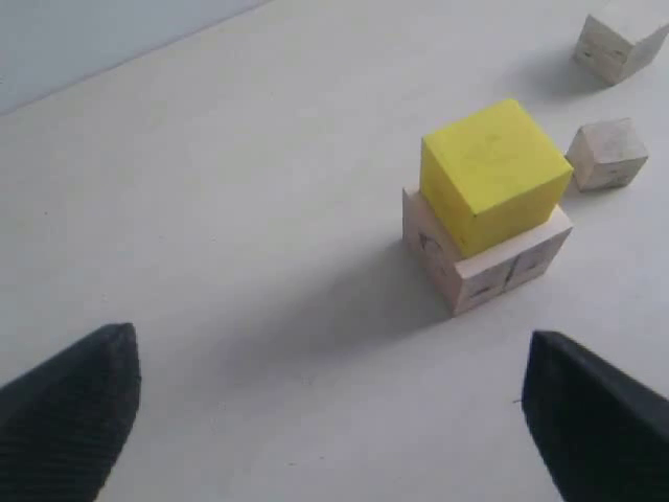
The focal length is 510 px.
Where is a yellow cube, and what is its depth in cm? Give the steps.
Position in the image: (496, 177)
Endpoints: (430, 204), (554, 146)
Size in the image = √((554 − 430)² + (204 − 146)²) = 137 px
Real size ≈ 8.1 cm
Depth = focal length × real size ÷ size in the image = 510 × 8.1 ÷ 137 = 30.2 cm
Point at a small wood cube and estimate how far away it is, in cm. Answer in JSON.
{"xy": [623, 36], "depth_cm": 43.7}
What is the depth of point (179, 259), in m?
0.442
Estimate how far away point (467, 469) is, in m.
0.340
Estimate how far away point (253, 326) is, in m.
0.405
